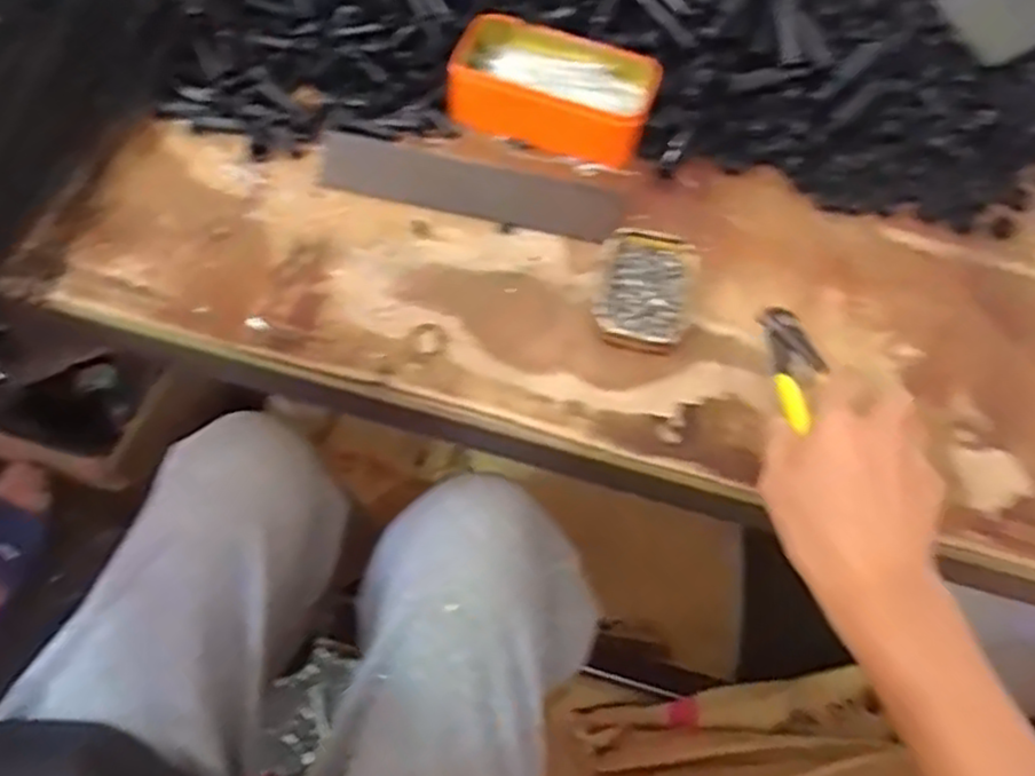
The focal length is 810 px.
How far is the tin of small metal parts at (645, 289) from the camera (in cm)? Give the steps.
Edges: (654, 231), (635, 348)
Physical span ≈ 8.1 cm
Apparent span = √((654 - 635)² + (348 - 231)²) = 119 px
Depth = focal length × physical span / apparent span = 810 × 8.1 / 119 = 55.1 cm
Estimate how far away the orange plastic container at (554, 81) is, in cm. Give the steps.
Edges: (449, 61), (647, 119)
Physical span ≈ 15.9 cm
Apparent span = √((647 - 449)² + (119 - 61)²) = 206 px
Depth = focal length × physical span / apparent span = 810 × 15.9 / 206 = 62.5 cm
